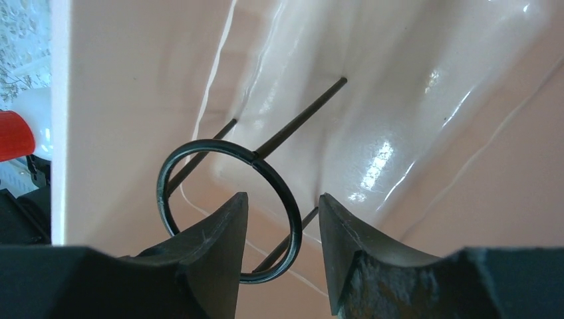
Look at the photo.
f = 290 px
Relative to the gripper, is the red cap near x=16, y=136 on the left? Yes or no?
Yes.
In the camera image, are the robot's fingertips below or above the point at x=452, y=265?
Above.
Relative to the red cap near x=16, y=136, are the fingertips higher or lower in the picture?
Lower.
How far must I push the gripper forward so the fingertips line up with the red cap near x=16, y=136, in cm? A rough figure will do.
About 6 cm.
